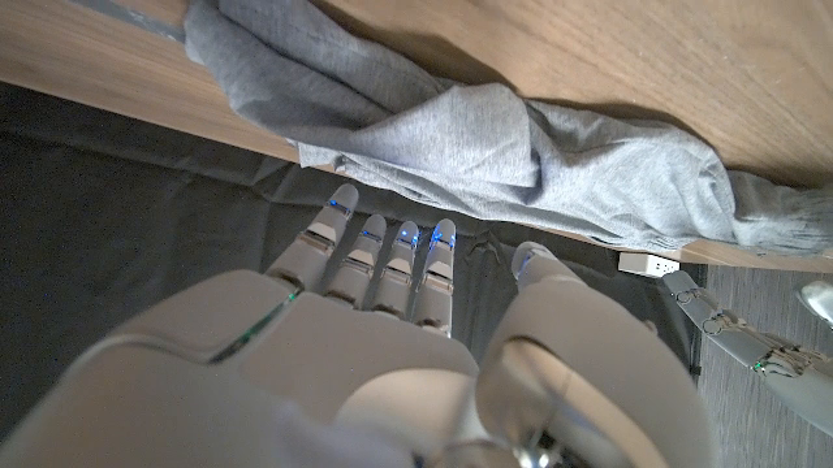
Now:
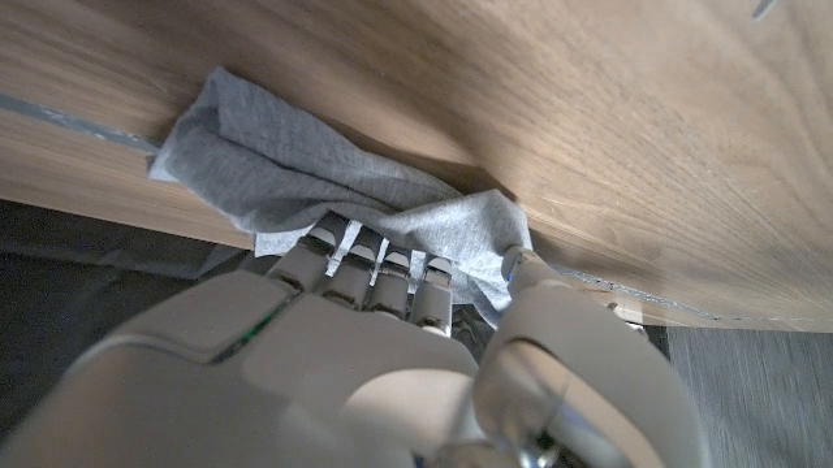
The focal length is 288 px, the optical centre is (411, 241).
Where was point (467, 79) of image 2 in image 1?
out of view
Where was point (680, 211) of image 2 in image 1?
[699, 110]
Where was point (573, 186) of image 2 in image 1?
[586, 80]
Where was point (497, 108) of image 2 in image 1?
out of view
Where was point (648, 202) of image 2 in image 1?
[665, 99]
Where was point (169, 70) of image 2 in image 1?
out of view
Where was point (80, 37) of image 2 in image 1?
out of view
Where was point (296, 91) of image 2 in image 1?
out of view
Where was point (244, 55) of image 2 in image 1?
out of view
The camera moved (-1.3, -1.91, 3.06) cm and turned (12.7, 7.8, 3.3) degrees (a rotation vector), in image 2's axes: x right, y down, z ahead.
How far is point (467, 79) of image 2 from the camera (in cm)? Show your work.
In image 1: out of view, so can't triangulate
Depth ≈ 8.5 cm
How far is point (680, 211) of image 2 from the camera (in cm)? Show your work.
In image 1: (699, 110)
Lens distortion: small, but non-square pixels can throw off triangulation
Depth ≈ 14.4 cm
